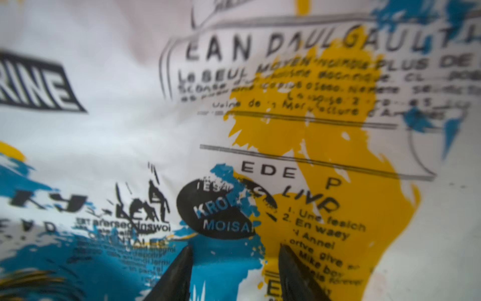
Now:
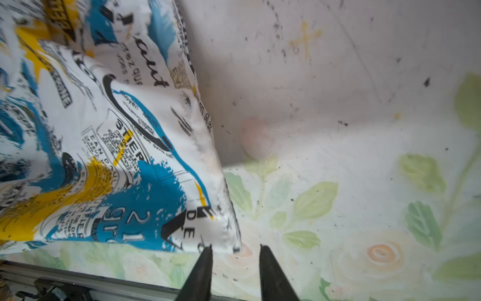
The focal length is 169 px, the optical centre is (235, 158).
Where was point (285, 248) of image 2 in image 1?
out of view
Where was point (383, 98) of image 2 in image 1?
out of view
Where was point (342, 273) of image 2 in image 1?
out of view
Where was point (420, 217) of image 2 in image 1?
out of view
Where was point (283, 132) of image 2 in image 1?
out of view
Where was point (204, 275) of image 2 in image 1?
on the gripper
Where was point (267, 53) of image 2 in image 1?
out of view
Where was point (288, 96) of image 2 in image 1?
out of view
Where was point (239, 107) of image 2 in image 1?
out of view
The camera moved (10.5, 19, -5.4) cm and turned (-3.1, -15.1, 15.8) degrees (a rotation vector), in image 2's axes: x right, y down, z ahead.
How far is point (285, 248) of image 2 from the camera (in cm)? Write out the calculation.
In image 1: out of view, so can't triangulate
Depth: about 19.9 cm
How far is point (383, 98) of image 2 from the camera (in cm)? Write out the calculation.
In image 1: out of view, so can't triangulate
Depth: about 13.7 cm
